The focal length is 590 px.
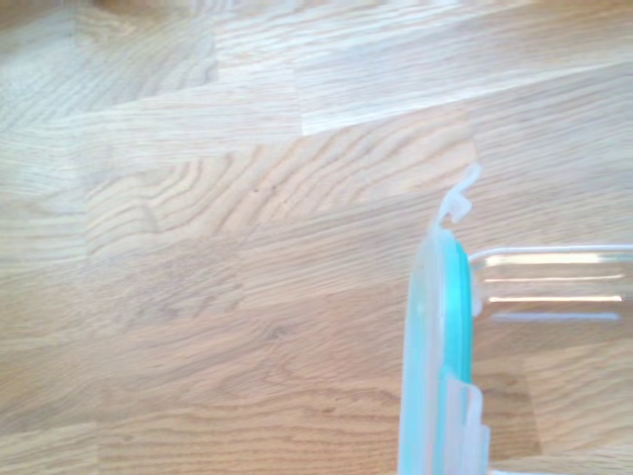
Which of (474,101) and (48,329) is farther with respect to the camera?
(48,329)

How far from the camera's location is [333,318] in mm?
342

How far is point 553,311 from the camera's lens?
0.32m

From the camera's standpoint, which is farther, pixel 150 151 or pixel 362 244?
pixel 150 151

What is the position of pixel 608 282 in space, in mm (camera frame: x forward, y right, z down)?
(317, 150, 21)

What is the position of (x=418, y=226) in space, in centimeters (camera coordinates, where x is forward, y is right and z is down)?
(34.4, 5.4, -0.9)

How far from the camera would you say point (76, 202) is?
1.281 feet

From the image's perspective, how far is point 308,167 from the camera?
36.4cm

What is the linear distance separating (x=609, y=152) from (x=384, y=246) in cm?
13.4

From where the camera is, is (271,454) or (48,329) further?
(48,329)

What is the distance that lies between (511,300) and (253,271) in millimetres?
149

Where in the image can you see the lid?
[442,357]

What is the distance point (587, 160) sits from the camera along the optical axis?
13.09 inches

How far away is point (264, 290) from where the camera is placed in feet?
1.16

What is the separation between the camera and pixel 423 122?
0.36 m

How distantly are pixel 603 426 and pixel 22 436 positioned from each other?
0.33 metres

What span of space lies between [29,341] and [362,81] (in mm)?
265

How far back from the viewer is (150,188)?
0.38 metres
